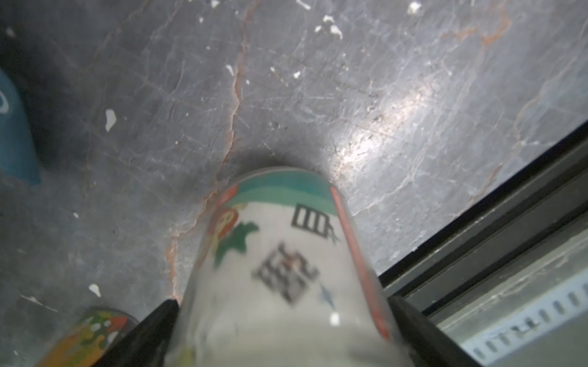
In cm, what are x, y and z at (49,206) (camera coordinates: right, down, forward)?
(-15.1, 1.3, 13.0)

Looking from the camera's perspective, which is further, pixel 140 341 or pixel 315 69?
pixel 315 69

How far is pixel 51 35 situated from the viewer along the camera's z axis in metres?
0.10

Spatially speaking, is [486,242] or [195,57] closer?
[195,57]

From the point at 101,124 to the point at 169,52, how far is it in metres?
0.05

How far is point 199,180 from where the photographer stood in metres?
0.13

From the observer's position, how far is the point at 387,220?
5.96 inches

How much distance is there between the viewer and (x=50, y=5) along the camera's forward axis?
10.0cm

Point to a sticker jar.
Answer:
(275,243)

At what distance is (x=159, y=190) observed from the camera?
0.434 feet

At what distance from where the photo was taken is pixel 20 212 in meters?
0.13

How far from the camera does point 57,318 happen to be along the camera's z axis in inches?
6.20

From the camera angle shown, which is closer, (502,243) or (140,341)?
(140,341)

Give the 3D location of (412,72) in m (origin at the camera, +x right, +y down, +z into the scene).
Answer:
(0.063, -0.055, 0.123)

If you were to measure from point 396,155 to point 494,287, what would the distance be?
0.13 meters

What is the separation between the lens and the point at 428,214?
0.15m

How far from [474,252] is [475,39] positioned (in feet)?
0.41

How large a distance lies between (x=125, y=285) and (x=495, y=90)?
0.26 metres
